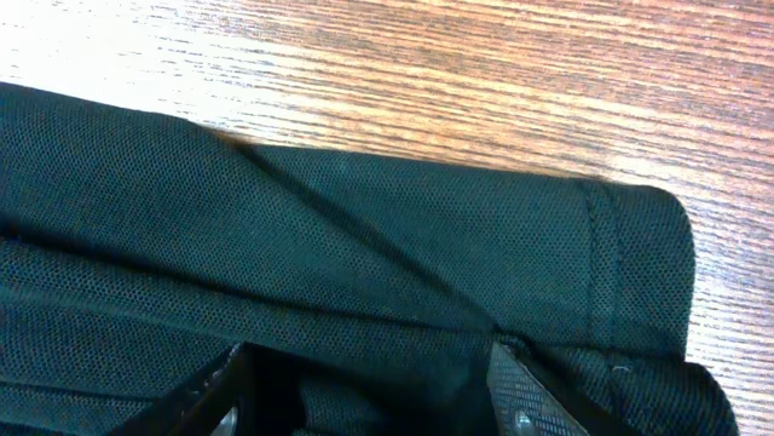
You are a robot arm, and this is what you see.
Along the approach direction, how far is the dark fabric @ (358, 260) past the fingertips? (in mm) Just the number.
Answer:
15
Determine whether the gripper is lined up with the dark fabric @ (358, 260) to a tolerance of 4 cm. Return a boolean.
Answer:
True
